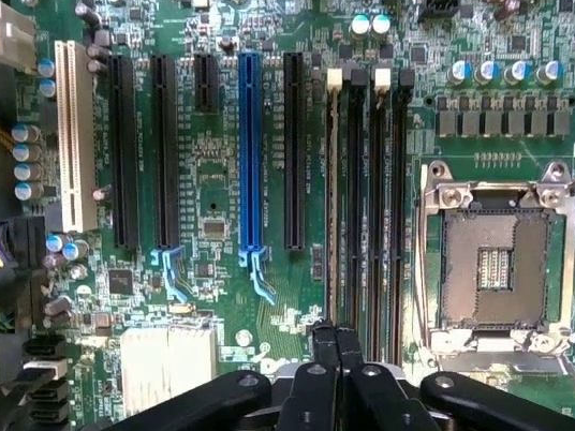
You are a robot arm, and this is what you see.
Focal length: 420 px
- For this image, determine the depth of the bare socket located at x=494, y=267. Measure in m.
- From the viewpoint of this photo, the bare socket located at x=494, y=267 is 0.198m away.
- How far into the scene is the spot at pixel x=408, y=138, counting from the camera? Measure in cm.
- The range from the camera to the spot at pixel x=408, y=138 is 19.6cm.
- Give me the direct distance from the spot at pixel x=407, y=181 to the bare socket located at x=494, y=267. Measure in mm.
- In the real scene, the spot at pixel x=407, y=181 and the bare socket located at x=494, y=267 are separated by 59mm, point to point.
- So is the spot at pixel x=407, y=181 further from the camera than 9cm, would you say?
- yes
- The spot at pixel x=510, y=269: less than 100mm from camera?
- no
